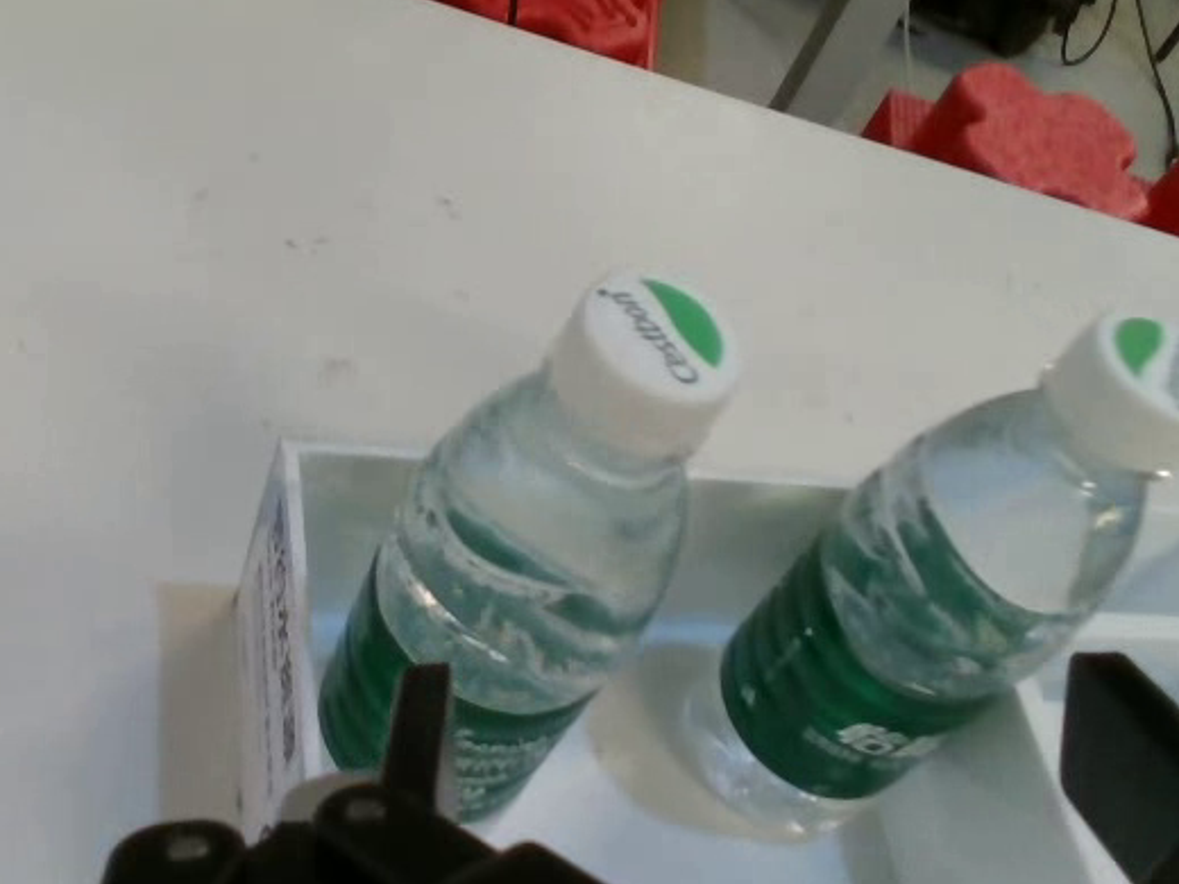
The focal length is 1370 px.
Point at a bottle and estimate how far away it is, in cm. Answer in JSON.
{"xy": [527, 558], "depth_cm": 26.5}
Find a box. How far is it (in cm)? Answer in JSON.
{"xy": [976, 835], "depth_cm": 37.5}
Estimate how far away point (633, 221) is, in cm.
56.4
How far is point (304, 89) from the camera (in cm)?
55.4
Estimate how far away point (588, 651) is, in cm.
28.2
